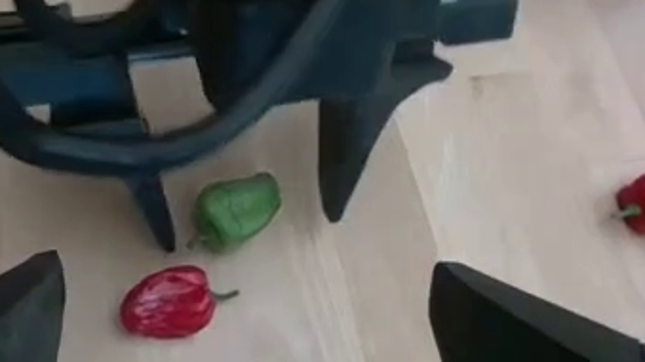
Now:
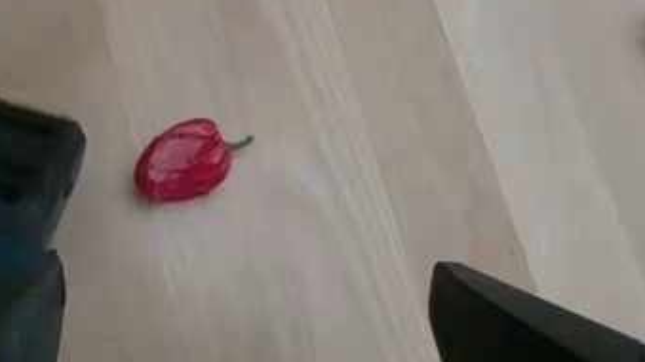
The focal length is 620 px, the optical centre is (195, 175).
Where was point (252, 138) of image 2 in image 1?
[238, 292]
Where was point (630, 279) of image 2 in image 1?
out of view
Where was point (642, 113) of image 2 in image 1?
[600, 287]
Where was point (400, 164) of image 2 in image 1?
[375, 321]
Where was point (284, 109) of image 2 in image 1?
[269, 260]
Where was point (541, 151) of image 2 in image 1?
hidden
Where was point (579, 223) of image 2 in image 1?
out of view
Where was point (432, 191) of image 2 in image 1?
[404, 349]
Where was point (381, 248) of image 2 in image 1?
out of view
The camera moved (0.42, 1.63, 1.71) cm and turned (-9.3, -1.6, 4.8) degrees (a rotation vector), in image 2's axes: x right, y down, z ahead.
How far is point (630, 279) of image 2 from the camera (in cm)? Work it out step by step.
In image 1: out of view, so can't triangulate
Estimated depth ≈ 24.5 cm
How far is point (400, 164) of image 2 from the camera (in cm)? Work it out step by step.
In image 1: (375, 321)
Lens distortion: small
Corrected for the turn = (375, 321) rotated by (9.3, 1.6, -4.8) degrees = (397, 203)
Parallax in y = 203 - 164 = 39 px
Pixels from centre = 203 - 175 = 28 px
Depth = (focal length * move down - pixels from centre * move ahead) / parallax = (620 * 1.63 - 28 * 1.71) / 39 = (1010.6 - 47.88) / 39 = 962.72 / 39 = 24.7 cm
